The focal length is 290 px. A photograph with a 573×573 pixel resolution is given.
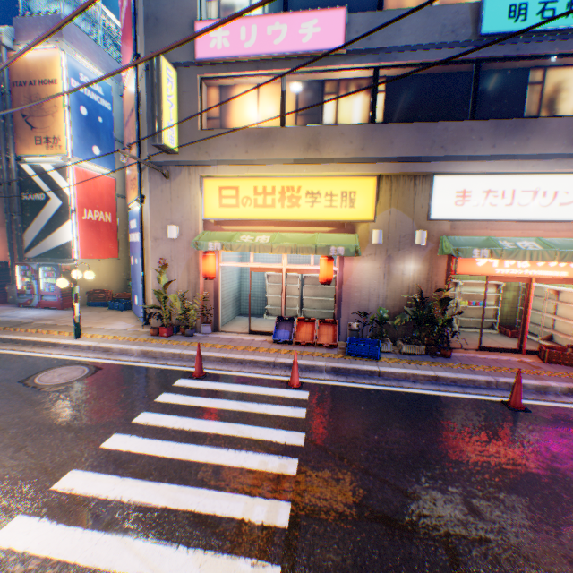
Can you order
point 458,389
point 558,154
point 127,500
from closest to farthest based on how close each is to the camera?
point 127,500 → point 458,389 → point 558,154

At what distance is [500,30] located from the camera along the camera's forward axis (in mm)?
7633

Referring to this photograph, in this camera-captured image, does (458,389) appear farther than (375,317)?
No

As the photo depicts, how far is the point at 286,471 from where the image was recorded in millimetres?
4195

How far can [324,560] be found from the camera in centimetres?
301

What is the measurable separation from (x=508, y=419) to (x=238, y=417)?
535 centimetres

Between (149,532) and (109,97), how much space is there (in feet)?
61.9

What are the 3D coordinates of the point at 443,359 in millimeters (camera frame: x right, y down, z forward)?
(4537, 2107, 8273)

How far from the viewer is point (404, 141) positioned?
8383mm

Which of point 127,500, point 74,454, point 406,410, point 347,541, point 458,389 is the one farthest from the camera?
point 458,389

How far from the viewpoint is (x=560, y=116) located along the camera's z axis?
25.7 ft

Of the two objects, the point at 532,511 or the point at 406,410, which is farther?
the point at 406,410

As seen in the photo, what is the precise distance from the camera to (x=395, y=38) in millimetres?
8102

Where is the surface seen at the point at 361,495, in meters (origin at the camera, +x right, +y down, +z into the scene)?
(1.00, 2.79, 3.82)

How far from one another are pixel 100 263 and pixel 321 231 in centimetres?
1225

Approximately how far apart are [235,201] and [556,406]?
389 inches

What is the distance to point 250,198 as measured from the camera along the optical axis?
9.40 metres

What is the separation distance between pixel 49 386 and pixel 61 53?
1424 cm

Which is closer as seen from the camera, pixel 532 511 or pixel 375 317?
pixel 532 511

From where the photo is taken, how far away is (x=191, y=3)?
8.84 metres

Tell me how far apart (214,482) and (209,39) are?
11364mm

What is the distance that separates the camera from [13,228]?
45.6 ft

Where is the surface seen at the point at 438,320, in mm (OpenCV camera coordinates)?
(4490, 993, 8477)
